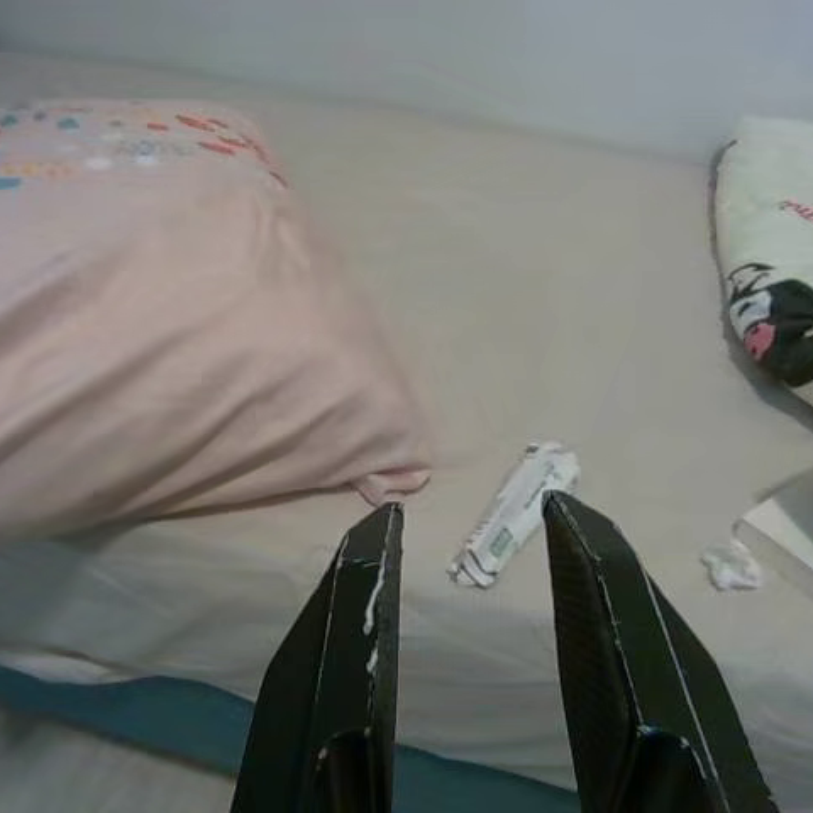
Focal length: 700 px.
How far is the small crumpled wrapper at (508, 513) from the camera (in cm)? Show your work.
Actual size ≈ 3.3 cm
Edge pixels: (494, 503), (534, 531)
Apparent size = √((534 − 494)² + (531 − 503)²) = 49 px
Depth = focal length × actual size / apparent size = 700 × 3.3 / 49 = 47.1 cm
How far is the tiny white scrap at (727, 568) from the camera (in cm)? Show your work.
Actual size ≈ 3.3 cm
Edge pixels: (709, 575), (756, 560)
Apparent size = √((756 − 709)² + (575 − 560)²) = 49 px
Depth = focal length × actual size / apparent size = 700 × 3.3 / 49 = 47.1 cm
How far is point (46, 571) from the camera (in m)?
0.508
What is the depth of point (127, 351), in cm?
43.6
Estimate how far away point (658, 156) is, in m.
1.003
